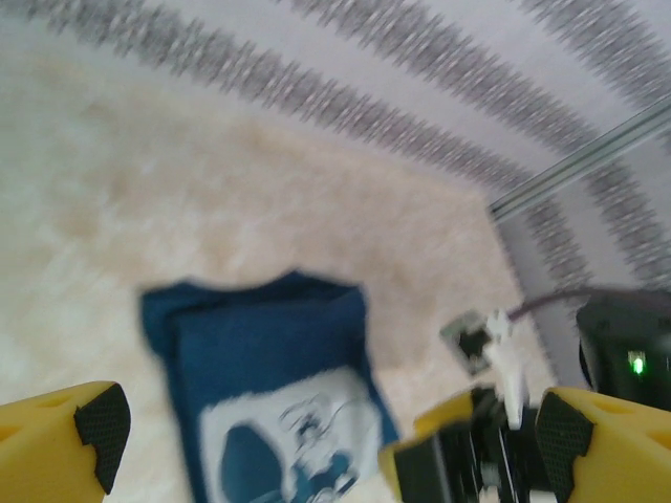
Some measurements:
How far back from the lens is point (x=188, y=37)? About 444 mm from the camera.
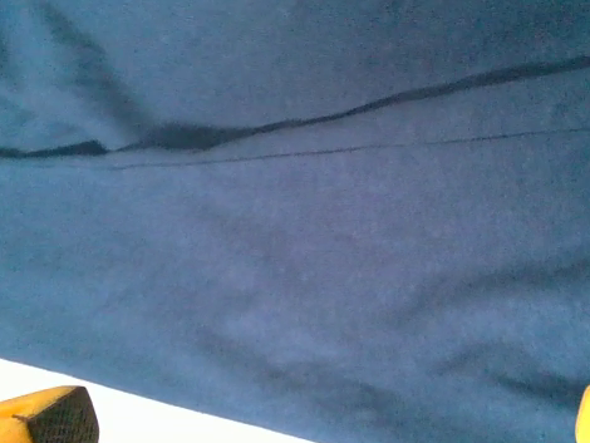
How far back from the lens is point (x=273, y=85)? About 187 mm from the camera.
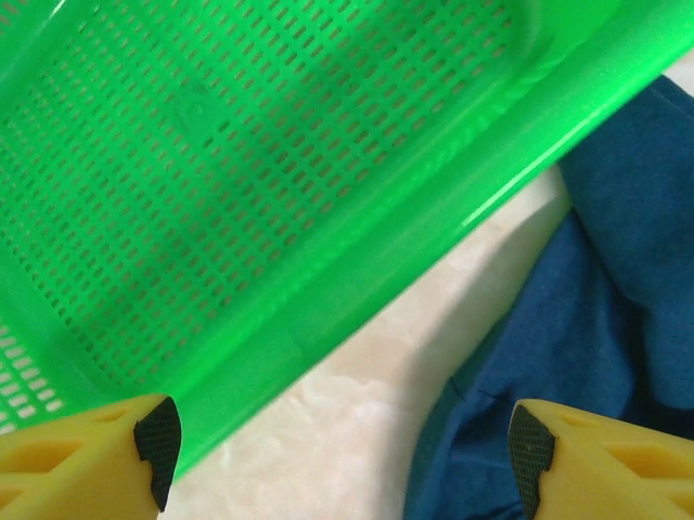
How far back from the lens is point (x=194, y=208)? About 222 mm from the camera.
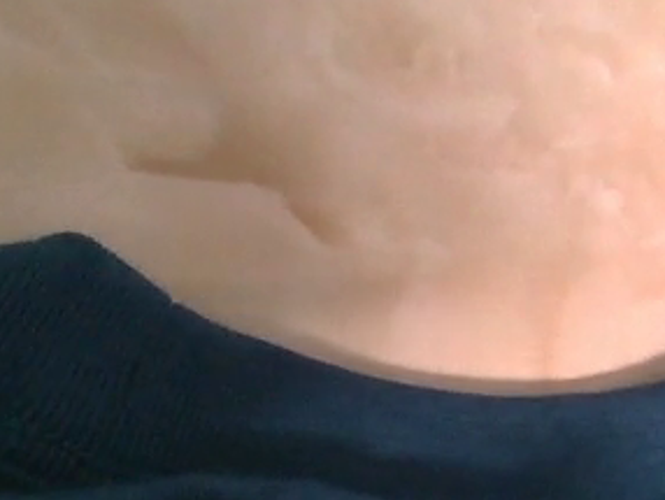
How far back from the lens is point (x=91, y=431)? About 96 mm from the camera.
